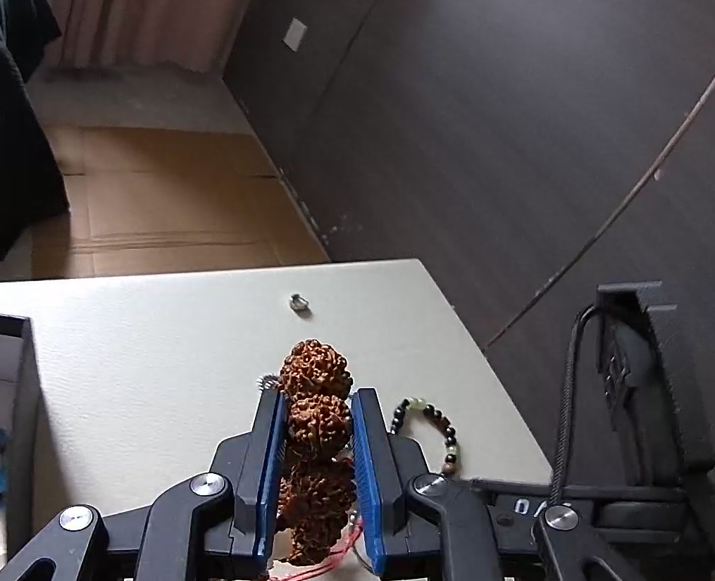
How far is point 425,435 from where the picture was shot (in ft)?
0.92

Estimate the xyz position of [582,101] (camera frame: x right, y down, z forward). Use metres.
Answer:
(0.361, -0.292, 0.570)

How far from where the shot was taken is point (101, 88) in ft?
3.71

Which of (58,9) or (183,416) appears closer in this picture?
(183,416)

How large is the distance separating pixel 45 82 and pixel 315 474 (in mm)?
1517

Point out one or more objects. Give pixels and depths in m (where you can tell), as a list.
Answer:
- white bench [144,350]: 0.224 m
- brown rudraksha bead bracelet [316,420]

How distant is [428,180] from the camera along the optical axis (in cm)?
82.8

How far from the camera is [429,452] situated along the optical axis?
271 mm

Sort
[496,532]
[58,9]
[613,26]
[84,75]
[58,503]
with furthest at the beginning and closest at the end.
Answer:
[84,75] → [58,9] → [613,26] → [58,503] → [496,532]

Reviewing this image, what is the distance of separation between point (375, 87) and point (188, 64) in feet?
2.82

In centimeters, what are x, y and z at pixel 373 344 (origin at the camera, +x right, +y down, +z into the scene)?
(1.2, 3.9, 31.4)

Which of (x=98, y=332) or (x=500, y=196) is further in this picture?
(x=500, y=196)

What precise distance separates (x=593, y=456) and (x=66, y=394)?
705mm

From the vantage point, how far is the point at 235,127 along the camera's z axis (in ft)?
4.29

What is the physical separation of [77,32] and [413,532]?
5.048 ft

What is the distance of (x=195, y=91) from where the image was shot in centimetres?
135.6

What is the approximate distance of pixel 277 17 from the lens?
1186 mm

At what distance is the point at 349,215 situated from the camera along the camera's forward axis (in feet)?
3.34
